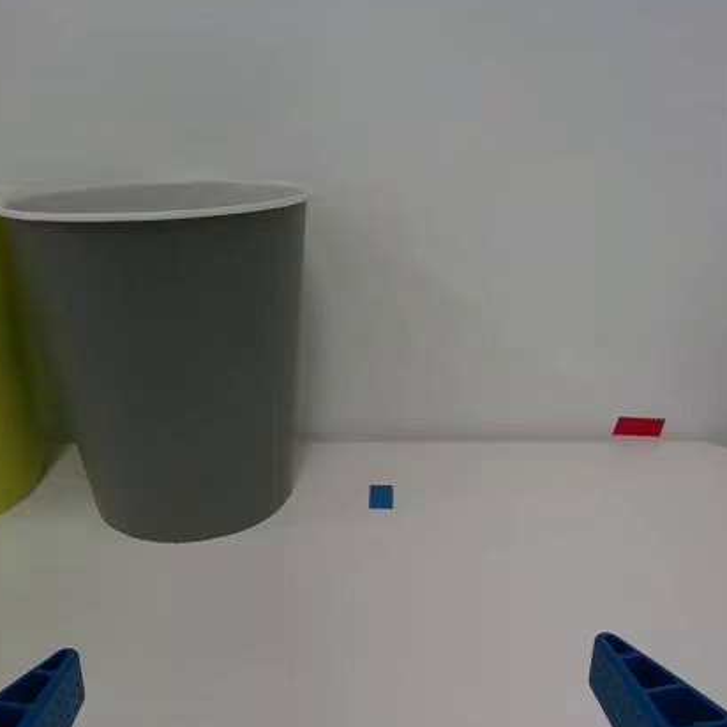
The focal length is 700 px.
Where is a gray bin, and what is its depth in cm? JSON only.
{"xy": [173, 374], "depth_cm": 44.5}
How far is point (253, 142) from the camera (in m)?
0.54
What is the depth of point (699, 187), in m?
0.51
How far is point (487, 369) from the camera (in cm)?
60.8
